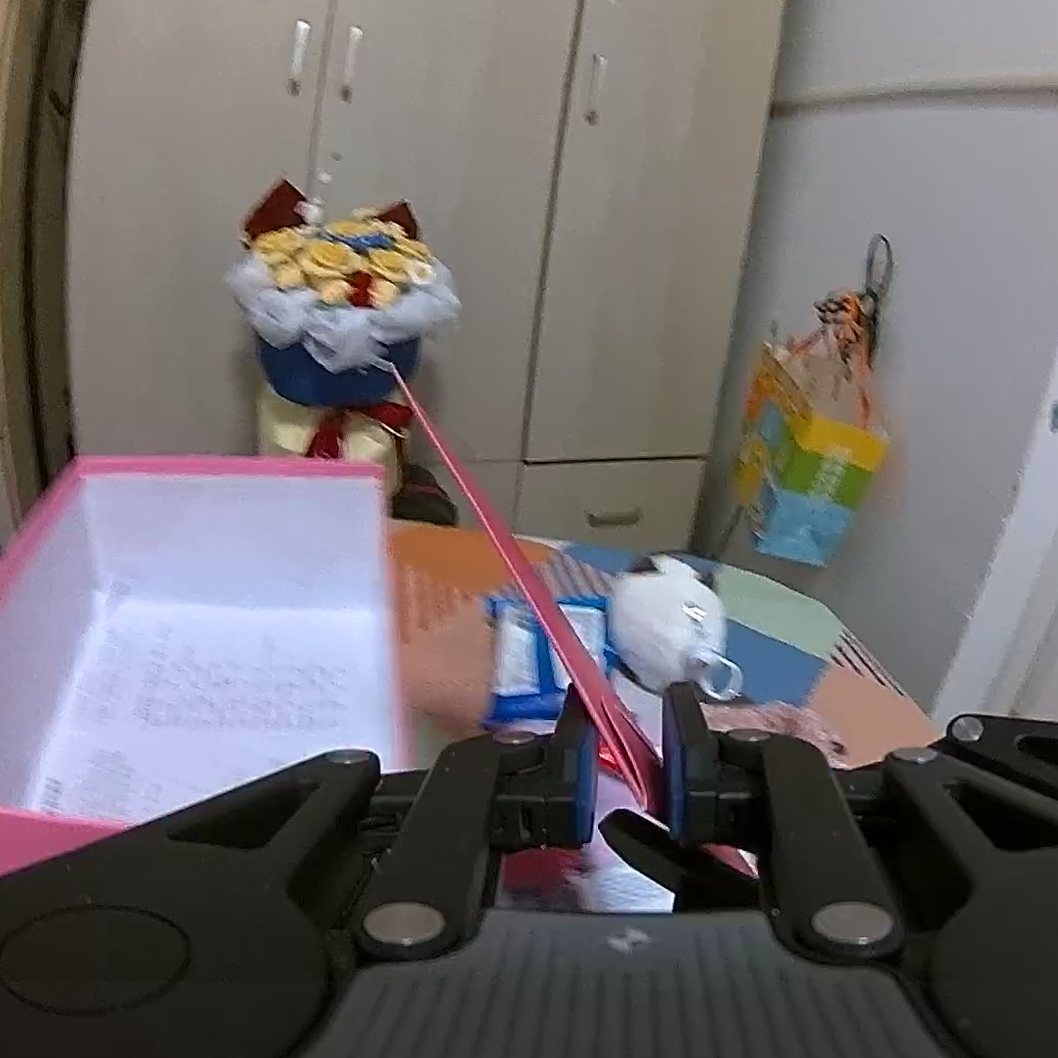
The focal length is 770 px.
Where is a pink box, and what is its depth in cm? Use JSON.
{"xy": [179, 628], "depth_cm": 43.2}
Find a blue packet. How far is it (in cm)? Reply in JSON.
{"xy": [532, 679], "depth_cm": 43.3}
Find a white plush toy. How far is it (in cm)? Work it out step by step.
Position in the image: (668, 624)
Opposite edges: (616, 649), (725, 618)
Size in the image = sqrt((725 - 616)^2 + (649 - 618)^2) = 113 px
Physical size: about 7.1 cm
Distance = focal length * physical size / size in the image = 770 * 7.1 / 113 = 48.4 cm
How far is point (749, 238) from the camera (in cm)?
125.6
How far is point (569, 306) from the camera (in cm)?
114.0
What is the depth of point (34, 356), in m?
0.659
